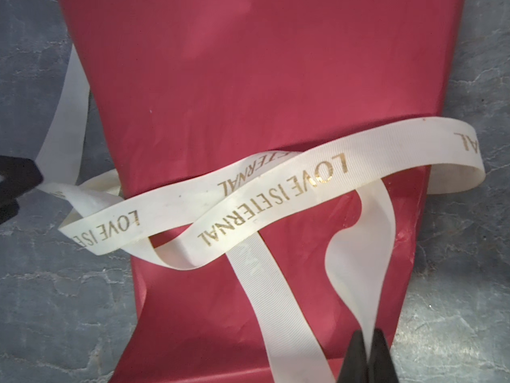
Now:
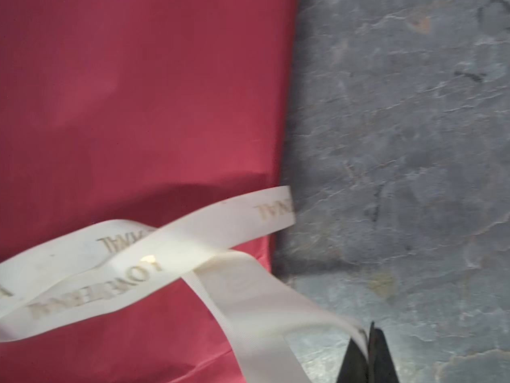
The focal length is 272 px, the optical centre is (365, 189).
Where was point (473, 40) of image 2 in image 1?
out of view
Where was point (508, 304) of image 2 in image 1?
out of view
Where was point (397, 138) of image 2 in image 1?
out of view
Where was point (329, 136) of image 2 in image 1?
[501, 84]
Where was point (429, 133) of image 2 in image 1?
out of view
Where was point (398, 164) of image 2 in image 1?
out of view
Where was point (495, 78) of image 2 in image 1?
out of view
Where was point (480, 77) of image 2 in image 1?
out of view
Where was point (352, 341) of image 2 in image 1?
on the gripper
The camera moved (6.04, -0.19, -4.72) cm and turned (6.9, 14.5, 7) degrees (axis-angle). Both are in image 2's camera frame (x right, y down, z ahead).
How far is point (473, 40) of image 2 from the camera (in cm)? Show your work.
Same point in image 1: out of view, so can't triangulate
Depth by eye ≈ 24.1 cm
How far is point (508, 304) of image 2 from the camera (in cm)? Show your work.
Same point in image 1: out of view, so can't triangulate
Depth by eye ≈ 21.5 cm
